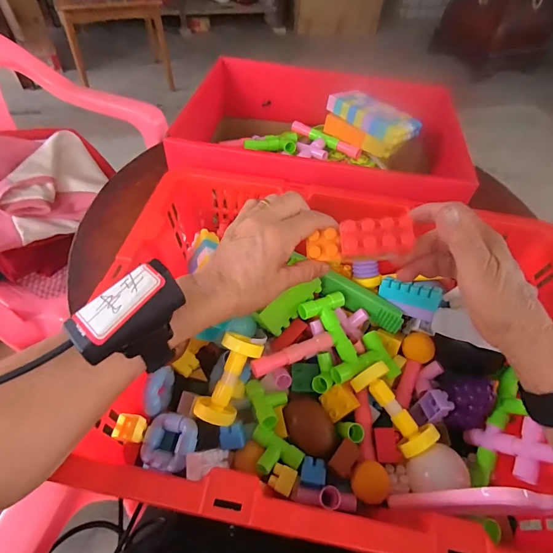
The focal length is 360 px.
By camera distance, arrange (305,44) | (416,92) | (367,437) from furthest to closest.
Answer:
(305,44)
(416,92)
(367,437)

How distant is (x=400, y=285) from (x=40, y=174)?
634mm

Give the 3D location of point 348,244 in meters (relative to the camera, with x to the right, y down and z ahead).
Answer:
(0.059, -0.026, 0.298)

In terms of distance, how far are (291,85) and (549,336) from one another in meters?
0.561

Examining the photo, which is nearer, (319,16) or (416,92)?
(416,92)

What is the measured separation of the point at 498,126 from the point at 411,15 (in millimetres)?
1059

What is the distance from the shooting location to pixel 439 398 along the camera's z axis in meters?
0.385

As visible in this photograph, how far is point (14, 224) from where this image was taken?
0.617m

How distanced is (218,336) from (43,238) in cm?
46.1

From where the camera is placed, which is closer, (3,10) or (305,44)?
(3,10)

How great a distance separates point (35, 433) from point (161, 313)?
0.333 feet

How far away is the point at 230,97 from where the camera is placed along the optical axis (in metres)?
0.649

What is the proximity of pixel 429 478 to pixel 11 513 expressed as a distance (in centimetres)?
39.1

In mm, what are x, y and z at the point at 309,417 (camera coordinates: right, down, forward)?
(35, 151, 389)

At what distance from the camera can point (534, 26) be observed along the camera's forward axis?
187.5cm

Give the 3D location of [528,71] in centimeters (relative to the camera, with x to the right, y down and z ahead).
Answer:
(141.5, -114.9, 203.8)

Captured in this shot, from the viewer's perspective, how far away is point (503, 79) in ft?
6.820

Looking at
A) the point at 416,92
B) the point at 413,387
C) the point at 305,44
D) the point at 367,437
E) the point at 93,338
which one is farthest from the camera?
the point at 305,44

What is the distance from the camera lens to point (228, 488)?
0.248 metres

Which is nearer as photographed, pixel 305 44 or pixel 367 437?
pixel 367 437

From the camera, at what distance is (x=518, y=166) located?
1.517 meters

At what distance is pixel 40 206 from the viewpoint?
62.2cm

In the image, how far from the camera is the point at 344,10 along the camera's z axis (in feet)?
6.790
